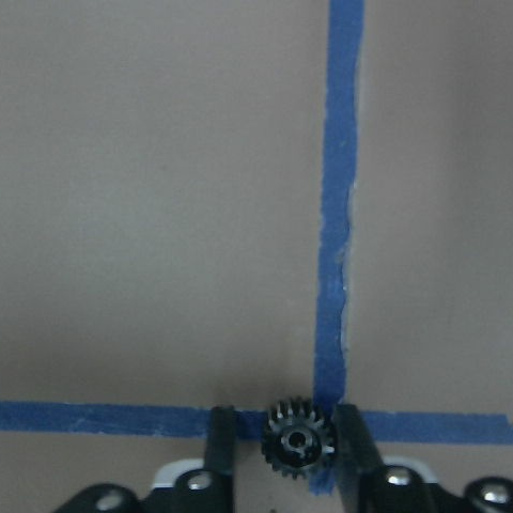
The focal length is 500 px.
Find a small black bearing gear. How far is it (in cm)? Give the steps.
Location: (298, 440)
Edge pixels: (292, 399), (303, 476)
Apparent size = √((303 − 292)² + (476 − 399)²) = 78 px
Actual size ≈ 2.2 cm
Distance = focal length × actual size ÷ apparent size = 500 × 2.2 ÷ 78 = 14.1 cm
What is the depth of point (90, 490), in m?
0.106
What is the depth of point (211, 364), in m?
0.153
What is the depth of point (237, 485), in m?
0.157
